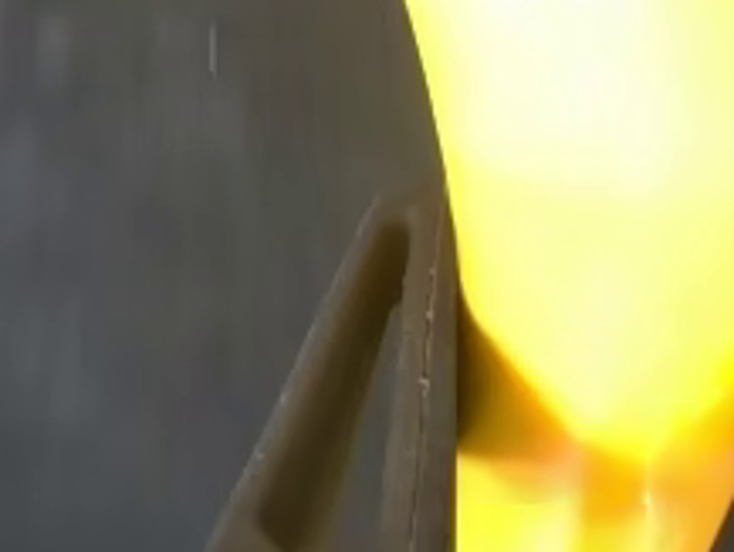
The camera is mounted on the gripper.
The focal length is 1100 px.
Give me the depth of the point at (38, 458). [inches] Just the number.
9
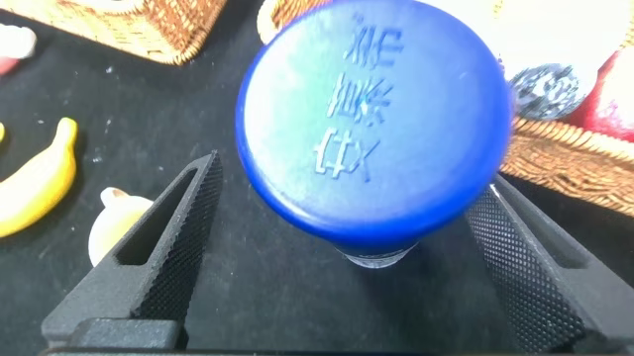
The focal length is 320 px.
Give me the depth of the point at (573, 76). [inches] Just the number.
5
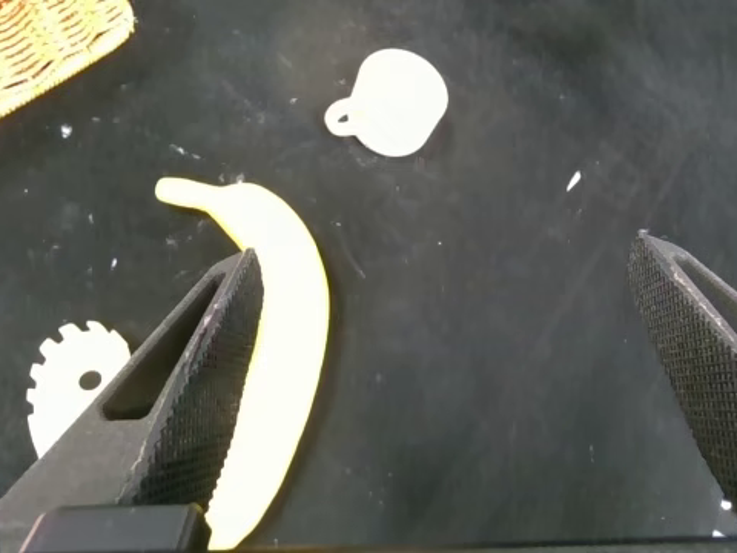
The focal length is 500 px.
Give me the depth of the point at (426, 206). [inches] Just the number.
12
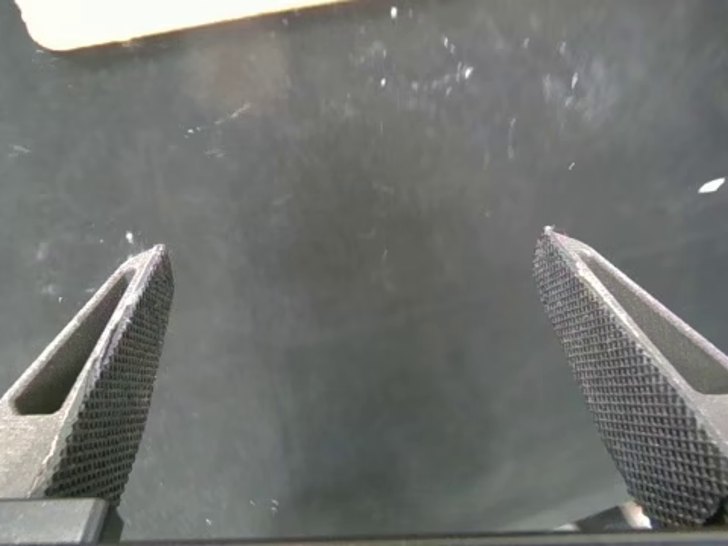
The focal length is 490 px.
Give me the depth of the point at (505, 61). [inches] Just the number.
18
